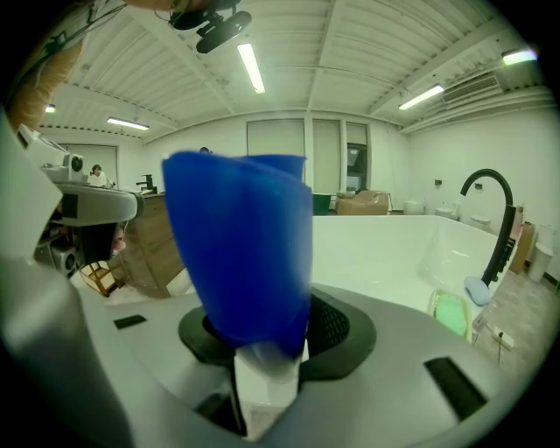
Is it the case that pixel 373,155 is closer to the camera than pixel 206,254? no
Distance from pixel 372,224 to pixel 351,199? 1.83 m
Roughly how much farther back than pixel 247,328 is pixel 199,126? 3.05 m
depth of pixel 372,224 0.76 m
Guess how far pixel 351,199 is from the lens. 2.36 m
